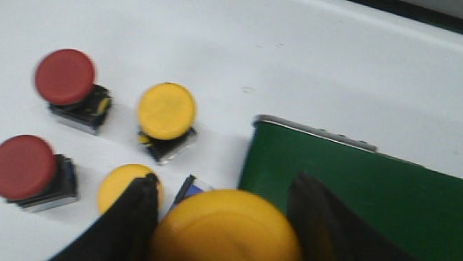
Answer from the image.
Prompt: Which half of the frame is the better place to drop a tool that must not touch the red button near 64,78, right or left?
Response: right

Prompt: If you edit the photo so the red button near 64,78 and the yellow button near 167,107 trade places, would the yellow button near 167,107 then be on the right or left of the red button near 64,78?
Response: left

